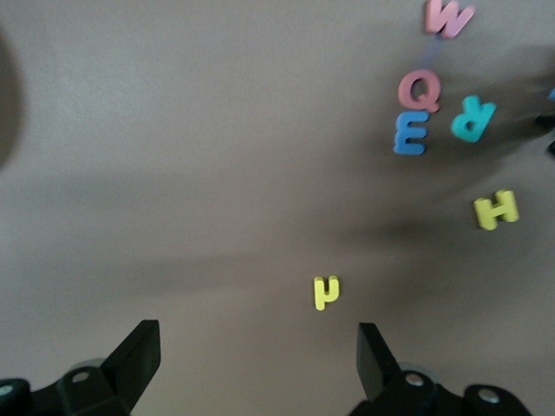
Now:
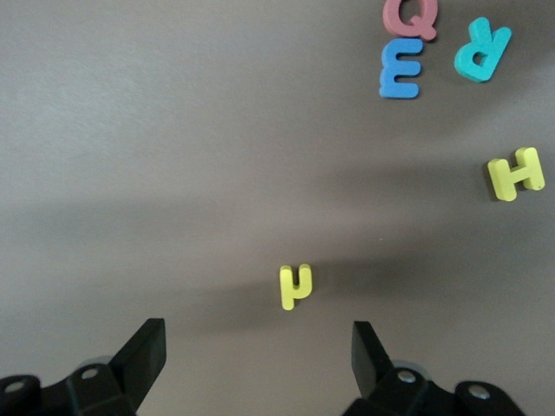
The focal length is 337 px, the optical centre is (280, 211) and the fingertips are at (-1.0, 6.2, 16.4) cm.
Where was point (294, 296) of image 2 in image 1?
[325, 299]
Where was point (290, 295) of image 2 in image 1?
[321, 299]
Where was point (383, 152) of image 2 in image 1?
[396, 193]
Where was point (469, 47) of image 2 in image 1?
[463, 116]
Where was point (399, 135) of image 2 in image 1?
[408, 181]
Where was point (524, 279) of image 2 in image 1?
[503, 287]
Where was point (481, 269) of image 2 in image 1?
[470, 280]
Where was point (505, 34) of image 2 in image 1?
[490, 107]
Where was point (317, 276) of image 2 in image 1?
[343, 285]
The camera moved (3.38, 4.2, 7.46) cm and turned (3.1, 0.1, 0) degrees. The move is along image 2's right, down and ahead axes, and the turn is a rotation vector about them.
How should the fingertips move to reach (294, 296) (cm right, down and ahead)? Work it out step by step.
Match in image 1: (325, 299)
Lens distortion: small
With the camera's turn undone = (325, 299) rotated by (-3.1, -0.1, 0) degrees = (325, 319)
Shift in x = 325 - 294 = 31 px
Pixels from centre = 325 - 280 = 45 px
Depth = (focal length × move right - pixels from centre × move ahead) / shift = (337 × 3.38 - 45 × 7.46) / 31 = (1139.06 - 335.7) / 31 = 803.36 / 31 = 25.9 cm
Right of the camera = (x - centre x) × depth / focal length = (294 - 280) × 25.9 / 337 = 1.1 cm
Down from the camera = (y - centre y) × depth / focal length = (296 - 211) × 25.9 / 337 = 6.5 cm
From the fingertips = (right, down, depth) - fingertips = (1.1, 6.5, 25.9) - (-1.0, 6.2, 16.4) = (2.1, 0.3, 9.5) cm
Between the fingers? no
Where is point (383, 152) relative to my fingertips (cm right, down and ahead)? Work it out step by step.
Match in image 1: (396, 193)
Lens distortion: small
With the camera's turn undone = (396, 193) rotated by (-3.1, -0.1, 0) degrees = (395, 211)
Shift in y = 211 - 152 = 59 px
Pixels from centre = 211 - 211 = 0 px
Depth = (focal length × move down - pixels from centre × move ahead) / shift = (337 × 4.2 - 0 × 7.46) / 59 = (1415.4 - 0) / 59 = 1415.4 / 59 = 24.0 cm
Right of the camera = (x - centre x) × depth / focal length = (383 - 280) × 24.0 / 337 = 7.3 cm
Down from the camera = (y - centre y) × depth / focal length = (152 - 211) × 24.0 / 337 = -4.2 cm
From the fingertips = (right, down, depth) - fingertips = (7.3, -4.2, 24.0) - (-1.0, 6.2, 16.4) = (8.3, -10.4, 7.6) cm
Between the fingers? no
